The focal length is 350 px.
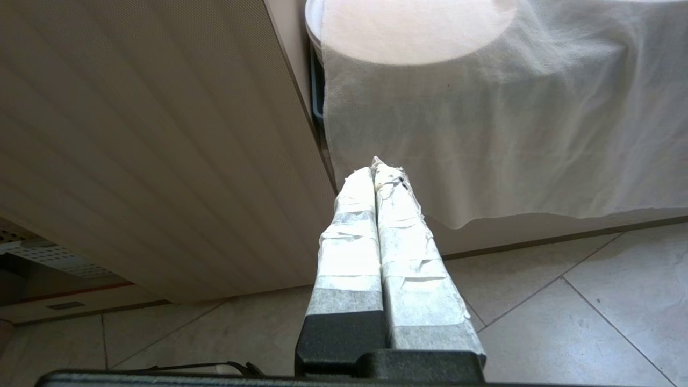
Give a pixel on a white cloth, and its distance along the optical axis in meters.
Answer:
(510, 118), 0.368 meters

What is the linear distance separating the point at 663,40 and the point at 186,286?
0.760m

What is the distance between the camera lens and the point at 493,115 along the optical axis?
36.2cm

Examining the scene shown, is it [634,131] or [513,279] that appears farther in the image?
[513,279]

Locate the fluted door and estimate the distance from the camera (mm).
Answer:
(150, 150), 346 mm

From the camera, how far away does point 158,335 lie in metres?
0.730

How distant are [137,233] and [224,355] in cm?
35.1

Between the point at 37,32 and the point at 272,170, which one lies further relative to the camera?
the point at 272,170

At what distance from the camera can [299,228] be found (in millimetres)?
502

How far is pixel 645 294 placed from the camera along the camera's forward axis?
60.7 cm

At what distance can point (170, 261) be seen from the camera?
55.2 centimetres

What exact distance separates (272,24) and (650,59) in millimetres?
374

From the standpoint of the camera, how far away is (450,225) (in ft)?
1.639

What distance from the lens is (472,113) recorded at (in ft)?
1.178

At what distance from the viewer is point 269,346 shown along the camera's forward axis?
680mm

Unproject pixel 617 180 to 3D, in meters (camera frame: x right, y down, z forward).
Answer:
(0.368, -0.022, 0.456)

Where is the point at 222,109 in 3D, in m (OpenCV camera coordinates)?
(-0.111, -0.078, 0.305)

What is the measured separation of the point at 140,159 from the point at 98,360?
0.629 metres

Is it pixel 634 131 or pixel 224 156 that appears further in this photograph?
pixel 634 131
